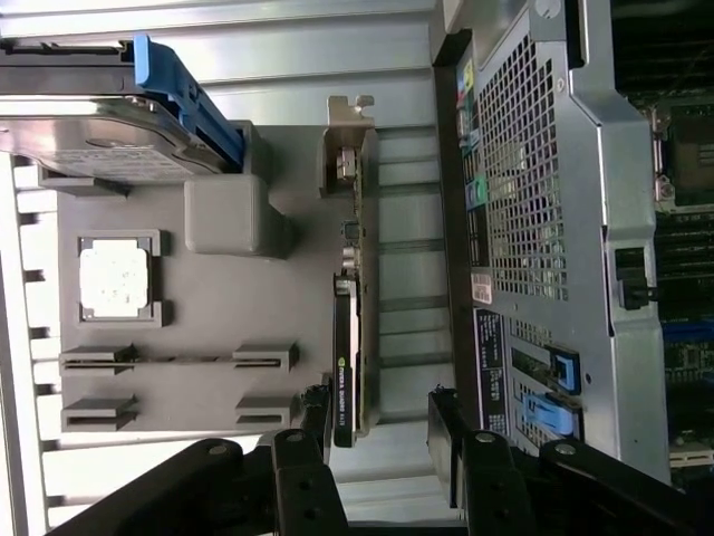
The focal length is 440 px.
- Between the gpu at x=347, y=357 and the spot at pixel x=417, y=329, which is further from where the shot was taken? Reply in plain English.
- The spot at pixel x=417, y=329 is further.
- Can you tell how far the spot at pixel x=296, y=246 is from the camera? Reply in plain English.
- Approximately 300 millimetres.
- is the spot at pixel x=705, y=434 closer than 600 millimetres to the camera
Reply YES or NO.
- YES
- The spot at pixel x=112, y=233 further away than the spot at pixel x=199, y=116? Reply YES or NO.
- YES
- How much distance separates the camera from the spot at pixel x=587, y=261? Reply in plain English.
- Depth: 150 millimetres.
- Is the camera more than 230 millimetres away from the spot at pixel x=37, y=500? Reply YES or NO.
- YES
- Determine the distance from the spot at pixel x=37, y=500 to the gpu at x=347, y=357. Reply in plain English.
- That's roughly 265 millimetres.
